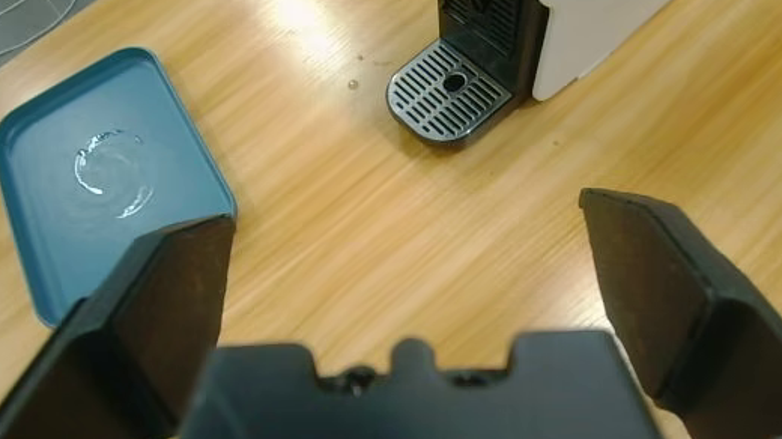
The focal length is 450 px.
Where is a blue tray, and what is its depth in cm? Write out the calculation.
Position in the image: (103, 161)
Edges: (12, 230), (193, 126)
Apparent span = √((193 − 12)² + (230 − 126)²) = 209 px
Physical span ≈ 17.0 cm
Depth = focal length × physical span / apparent span = 450 × 17.0 / 209 = 36.6 cm
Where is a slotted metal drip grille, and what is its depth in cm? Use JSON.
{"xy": [444, 113], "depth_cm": 34.2}
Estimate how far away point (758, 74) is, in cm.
35.2
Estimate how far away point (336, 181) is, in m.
0.361
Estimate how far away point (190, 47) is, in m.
0.426
